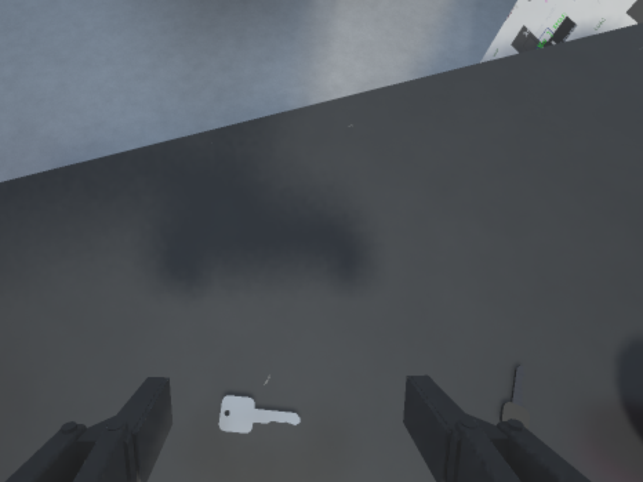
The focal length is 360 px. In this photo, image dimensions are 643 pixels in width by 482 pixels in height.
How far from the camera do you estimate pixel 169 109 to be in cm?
131.8

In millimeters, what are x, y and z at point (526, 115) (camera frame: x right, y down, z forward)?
(212, -130, 431)

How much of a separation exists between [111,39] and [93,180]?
5.021ft

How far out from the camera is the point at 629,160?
41.9cm

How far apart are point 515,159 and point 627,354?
0.640ft

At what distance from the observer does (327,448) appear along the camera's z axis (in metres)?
0.238

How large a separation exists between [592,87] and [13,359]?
2.064 feet

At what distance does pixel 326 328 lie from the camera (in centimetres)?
27.9

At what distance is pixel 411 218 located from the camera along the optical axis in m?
0.342

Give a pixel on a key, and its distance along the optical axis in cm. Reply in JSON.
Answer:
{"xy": [249, 415], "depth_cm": 23.6}

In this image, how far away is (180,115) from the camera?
1313mm

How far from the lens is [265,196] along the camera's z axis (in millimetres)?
328

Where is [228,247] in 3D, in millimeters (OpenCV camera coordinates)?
(-81, 7, 298)

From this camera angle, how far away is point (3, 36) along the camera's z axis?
136.9 centimetres
